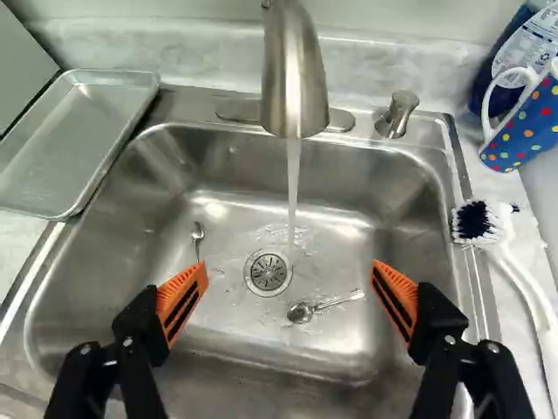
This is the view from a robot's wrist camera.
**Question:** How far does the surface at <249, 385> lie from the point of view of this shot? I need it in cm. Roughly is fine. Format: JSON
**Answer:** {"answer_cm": 39}

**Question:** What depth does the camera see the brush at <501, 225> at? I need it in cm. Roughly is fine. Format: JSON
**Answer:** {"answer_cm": 24}

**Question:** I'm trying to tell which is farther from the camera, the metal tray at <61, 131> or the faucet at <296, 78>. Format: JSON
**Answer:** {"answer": "metal tray"}

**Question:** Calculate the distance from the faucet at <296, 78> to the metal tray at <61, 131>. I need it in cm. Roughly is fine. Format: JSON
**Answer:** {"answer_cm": 51}

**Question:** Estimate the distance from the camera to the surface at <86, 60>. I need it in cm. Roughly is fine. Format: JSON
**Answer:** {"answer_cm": 42}

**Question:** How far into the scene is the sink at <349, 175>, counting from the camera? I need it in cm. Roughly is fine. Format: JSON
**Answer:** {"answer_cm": 42}

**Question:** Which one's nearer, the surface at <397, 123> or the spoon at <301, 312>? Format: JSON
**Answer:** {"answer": "surface at <397, 123>"}

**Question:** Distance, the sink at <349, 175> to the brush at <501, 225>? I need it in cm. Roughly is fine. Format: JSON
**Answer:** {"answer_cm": 24}

